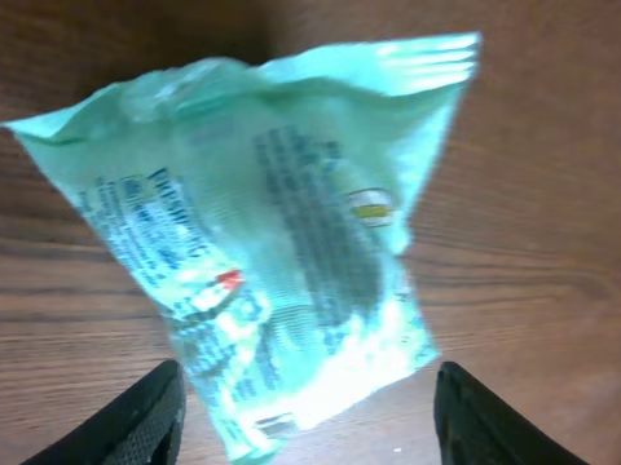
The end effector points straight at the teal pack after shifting 1 cm left and 5 cm up.
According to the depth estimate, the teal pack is 8 cm from the camera.
